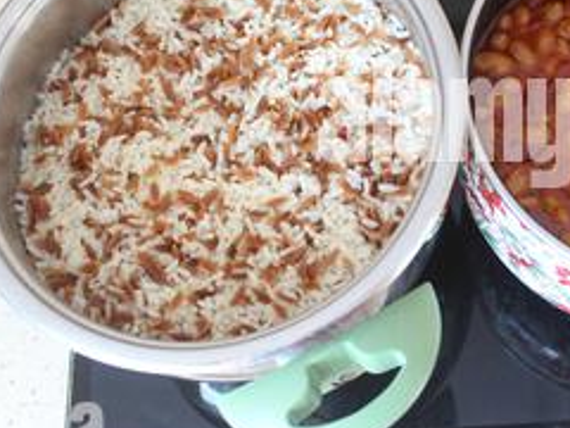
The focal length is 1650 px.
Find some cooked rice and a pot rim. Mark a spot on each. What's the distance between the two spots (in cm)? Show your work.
Cooked rice: pixel (222, 150), depth: about 86.7 cm
Pot rim: pixel (307, 319), depth: about 75.1 cm
Gap in the image plane: about 9.4 cm
Depth gap = 86.7 - 75.1 = 11.6 cm
Total distance = sqrt(gap in the image plane^2 + depth gap^2) = sqrt(9.4^2 + 11.6^2) = 14.9 cm
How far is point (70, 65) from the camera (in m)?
0.884
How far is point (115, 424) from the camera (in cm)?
86.1
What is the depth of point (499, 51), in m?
0.858
